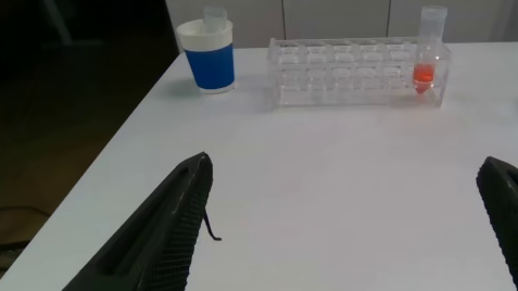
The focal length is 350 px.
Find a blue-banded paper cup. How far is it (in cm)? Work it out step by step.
Pixel: (207, 46)
Edges: (204, 24), (207, 92)
Size in pixels = √((207 - 204)² + (92 - 24)²) = 68 px
Actual size ≈ 10.0 cm
Distance from the camera = focal length · actual size / size in pixels = 350 · 10.0 / 68 = 51.5 cm
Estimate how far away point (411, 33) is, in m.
1.302
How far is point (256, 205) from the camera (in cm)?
35.1
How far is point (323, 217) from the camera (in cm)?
33.6
